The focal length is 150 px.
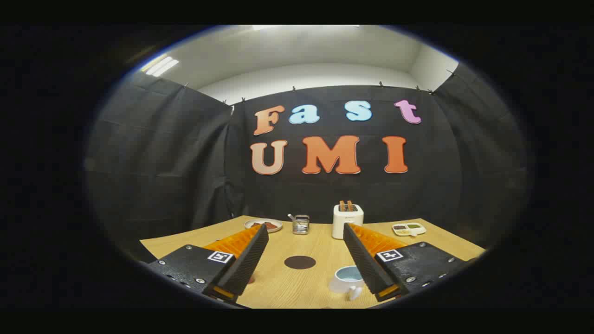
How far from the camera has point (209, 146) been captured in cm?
115.9

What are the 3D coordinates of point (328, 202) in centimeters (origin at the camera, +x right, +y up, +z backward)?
(18.6, -21.7, -97.3)

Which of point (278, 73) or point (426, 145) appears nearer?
point (426, 145)

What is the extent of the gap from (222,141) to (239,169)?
36.6 centimetres

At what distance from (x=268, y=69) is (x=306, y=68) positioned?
52.6 centimetres

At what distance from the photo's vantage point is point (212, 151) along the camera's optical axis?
1184 millimetres

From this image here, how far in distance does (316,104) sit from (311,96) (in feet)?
0.370

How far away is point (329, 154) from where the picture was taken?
99.3 cm

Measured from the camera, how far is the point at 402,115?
83.0 cm

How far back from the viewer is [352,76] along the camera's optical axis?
1132mm

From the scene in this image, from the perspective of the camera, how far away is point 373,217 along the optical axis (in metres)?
0.861

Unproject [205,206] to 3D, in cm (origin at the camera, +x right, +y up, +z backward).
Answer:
(-78.0, -31.4, -104.5)

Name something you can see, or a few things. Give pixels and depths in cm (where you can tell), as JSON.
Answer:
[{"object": "light wooden table", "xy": [320, 287]}, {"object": "round dark brown coaster", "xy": [299, 262], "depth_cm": 44.6}]

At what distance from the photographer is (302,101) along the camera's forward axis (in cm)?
110.7

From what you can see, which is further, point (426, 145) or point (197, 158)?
point (197, 158)

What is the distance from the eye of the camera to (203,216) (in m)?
1.005

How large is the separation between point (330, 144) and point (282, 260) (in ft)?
2.724

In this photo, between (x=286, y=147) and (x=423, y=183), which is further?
(x=286, y=147)
